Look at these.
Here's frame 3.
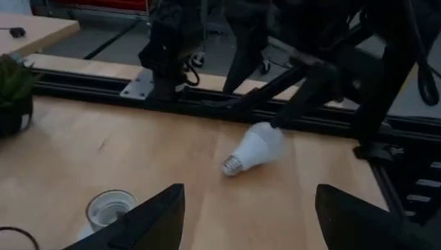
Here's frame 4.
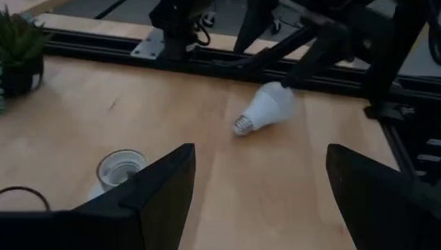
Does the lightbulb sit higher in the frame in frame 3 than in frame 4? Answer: no
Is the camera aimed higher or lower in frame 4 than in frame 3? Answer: lower
